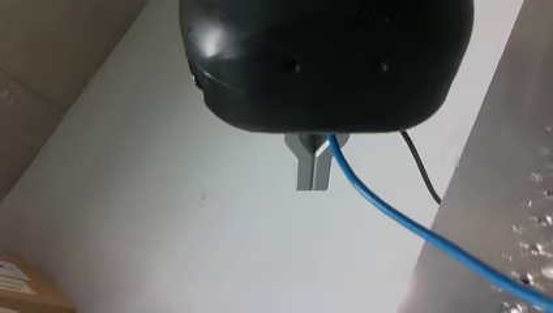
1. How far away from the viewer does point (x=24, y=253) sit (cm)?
157.8
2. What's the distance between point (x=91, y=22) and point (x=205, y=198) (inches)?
49.6
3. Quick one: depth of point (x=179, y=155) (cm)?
144.7
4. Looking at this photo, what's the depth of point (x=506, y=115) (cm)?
29.6
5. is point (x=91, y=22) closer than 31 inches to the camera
No
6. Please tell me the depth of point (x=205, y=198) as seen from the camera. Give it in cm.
128.6
